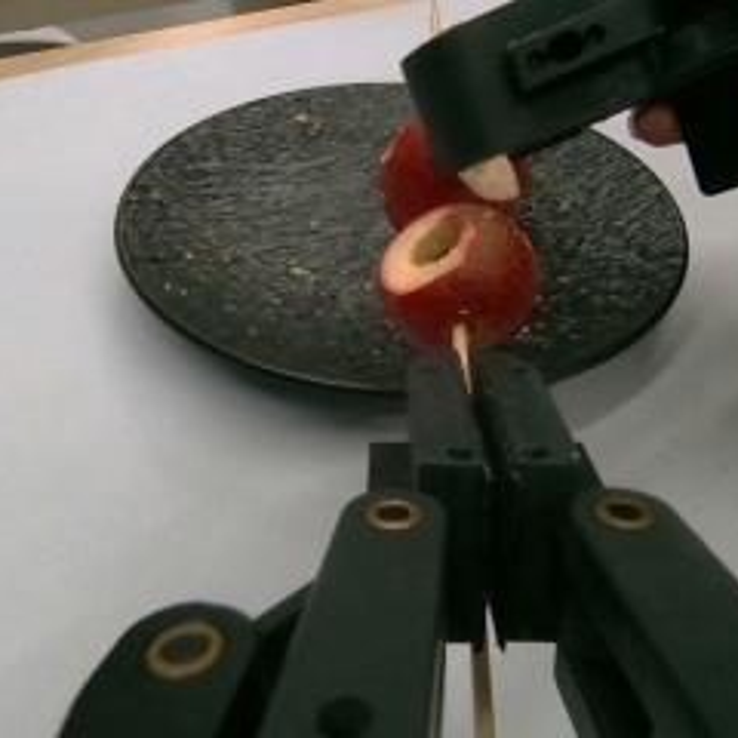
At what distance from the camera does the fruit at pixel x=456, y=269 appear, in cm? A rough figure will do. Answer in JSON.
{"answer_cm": 13}
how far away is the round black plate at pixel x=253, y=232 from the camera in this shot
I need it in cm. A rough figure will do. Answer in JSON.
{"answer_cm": 25}
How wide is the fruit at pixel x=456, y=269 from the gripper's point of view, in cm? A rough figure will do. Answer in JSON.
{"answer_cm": 3}
